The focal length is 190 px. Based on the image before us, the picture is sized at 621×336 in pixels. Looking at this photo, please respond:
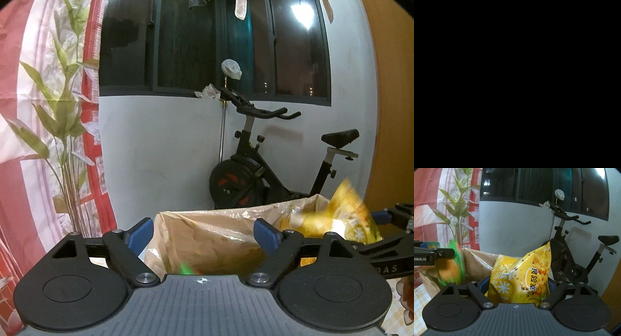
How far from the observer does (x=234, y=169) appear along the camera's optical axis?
4.419ft

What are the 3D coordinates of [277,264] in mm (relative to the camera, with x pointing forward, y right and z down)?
(66, 29, 35)

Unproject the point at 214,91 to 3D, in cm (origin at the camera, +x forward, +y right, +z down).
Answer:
(151.0, 10.1, -69.6)

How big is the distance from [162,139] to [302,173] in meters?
1.01

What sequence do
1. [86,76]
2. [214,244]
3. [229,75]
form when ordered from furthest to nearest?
[229,75] > [86,76] > [214,244]

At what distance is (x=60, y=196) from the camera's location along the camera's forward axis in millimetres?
432

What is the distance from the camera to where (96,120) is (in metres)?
0.60

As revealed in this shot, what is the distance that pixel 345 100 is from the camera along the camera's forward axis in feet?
3.09

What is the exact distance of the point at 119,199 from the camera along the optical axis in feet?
3.34

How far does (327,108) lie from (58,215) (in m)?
1.51

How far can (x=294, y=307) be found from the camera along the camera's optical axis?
42mm

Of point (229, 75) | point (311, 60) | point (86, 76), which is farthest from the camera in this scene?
point (229, 75)

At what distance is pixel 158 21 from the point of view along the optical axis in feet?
3.40

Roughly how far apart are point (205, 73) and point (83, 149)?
1362 mm

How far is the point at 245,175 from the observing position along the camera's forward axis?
1.29 m

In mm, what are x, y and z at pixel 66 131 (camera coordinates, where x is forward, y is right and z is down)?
(441, -387, -124)

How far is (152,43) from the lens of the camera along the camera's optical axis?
3.595 feet

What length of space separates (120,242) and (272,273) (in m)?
0.07

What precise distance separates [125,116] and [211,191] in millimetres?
887

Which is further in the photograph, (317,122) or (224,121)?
(224,121)

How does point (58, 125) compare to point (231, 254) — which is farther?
point (58, 125)

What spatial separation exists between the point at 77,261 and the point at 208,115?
1.54 m

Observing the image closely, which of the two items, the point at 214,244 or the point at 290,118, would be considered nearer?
the point at 214,244
